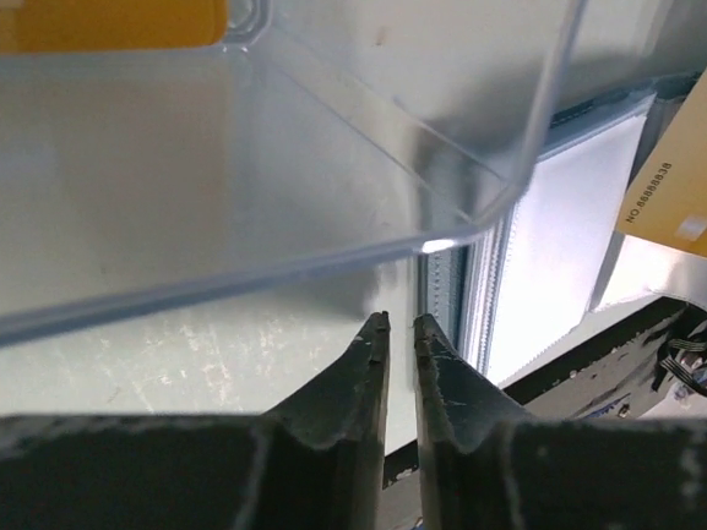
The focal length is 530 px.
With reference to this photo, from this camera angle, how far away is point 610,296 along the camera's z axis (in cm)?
21.2

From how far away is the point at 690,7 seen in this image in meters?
0.15

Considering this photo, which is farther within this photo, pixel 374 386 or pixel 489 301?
pixel 489 301

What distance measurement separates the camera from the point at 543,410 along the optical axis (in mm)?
264

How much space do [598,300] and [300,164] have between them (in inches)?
5.92

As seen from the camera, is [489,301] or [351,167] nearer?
[351,167]

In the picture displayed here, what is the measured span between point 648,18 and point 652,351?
9.02 inches

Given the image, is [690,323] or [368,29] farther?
[690,323]

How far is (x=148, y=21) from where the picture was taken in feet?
0.24

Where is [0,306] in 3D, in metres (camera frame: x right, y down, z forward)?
(-0.061, 0.007, 0.098)

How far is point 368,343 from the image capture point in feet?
0.39

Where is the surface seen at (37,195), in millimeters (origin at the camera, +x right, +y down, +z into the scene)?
(-51, -11, 91)

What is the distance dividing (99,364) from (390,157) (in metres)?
0.08

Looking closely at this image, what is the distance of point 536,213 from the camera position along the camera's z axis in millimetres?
147

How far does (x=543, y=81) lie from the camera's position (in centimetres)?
13.3

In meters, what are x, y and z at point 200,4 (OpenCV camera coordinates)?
(-0.021, -0.036, 0.075)

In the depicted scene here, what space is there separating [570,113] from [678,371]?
0.25m

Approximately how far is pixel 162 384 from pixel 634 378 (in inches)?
11.55

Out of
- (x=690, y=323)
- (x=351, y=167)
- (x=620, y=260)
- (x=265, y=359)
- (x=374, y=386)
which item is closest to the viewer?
(x=374, y=386)

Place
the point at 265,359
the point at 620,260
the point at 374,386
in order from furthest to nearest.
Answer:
the point at 620,260, the point at 265,359, the point at 374,386

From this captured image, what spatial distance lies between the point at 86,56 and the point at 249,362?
0.263ft

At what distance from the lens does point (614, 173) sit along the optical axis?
0.521 ft

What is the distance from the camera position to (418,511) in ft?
0.81
